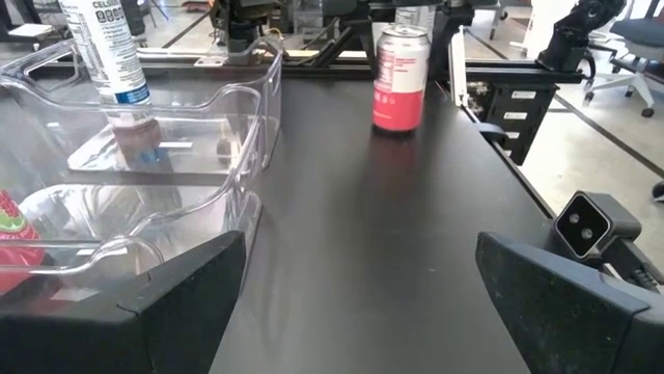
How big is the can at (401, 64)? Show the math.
Physical size ≈ 13.3 cm
Edge pixels: (394, 133), (406, 25)
Apparent size = sqrt((406 - 394)^2 + (133 - 25)^2) = 109 px
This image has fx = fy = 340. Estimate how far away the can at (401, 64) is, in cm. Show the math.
Depth = focal length * physical size / apparent size = 340 * 13.3 / 109 = 41.5 cm
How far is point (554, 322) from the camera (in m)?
0.08
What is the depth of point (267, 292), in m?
0.26
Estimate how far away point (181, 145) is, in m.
0.42
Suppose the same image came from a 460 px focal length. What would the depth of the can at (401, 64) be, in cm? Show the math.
Depth = focal length * physical size / apparent size = 460 * 13.3 / 109 = 56.1 cm
